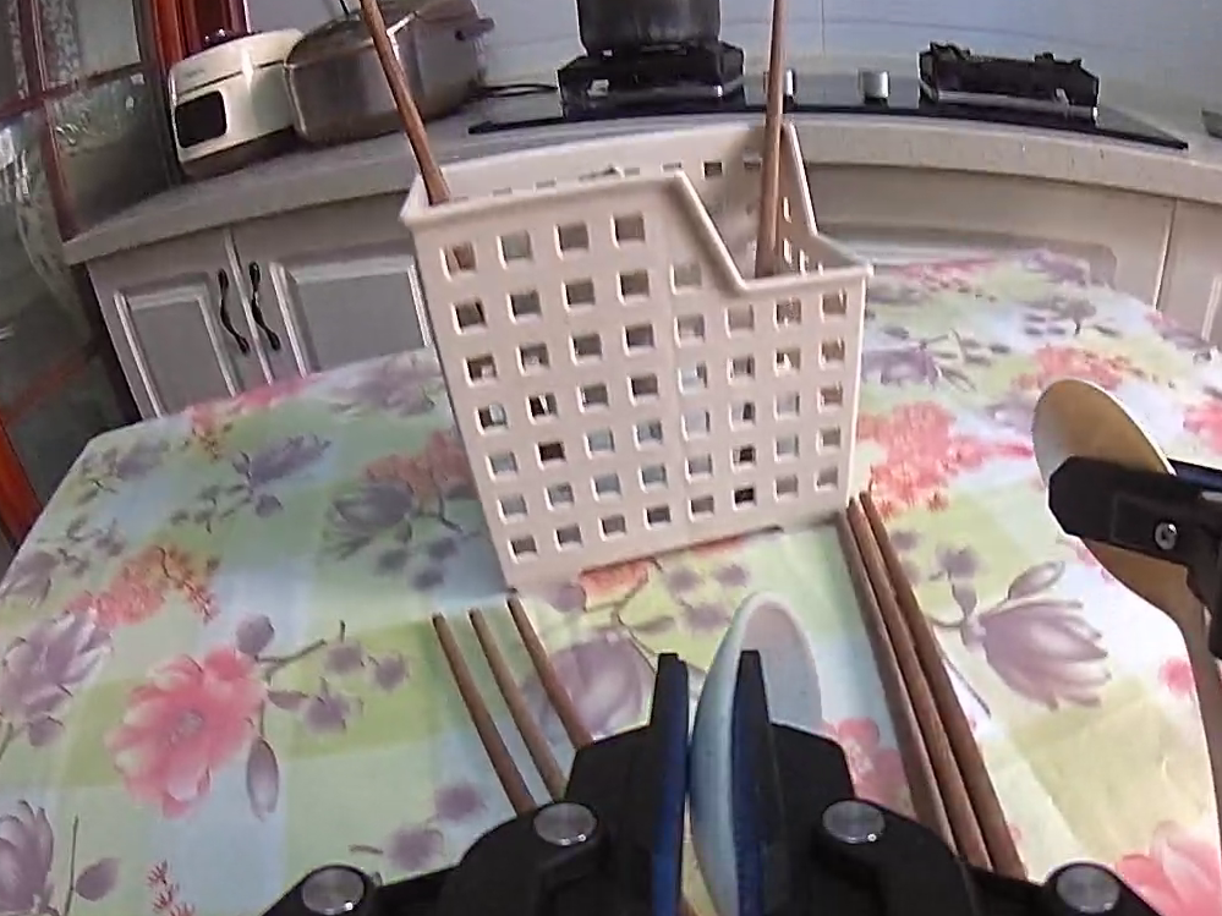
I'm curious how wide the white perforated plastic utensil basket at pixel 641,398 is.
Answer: 14.3 cm
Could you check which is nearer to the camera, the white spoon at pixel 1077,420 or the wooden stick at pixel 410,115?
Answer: the white spoon
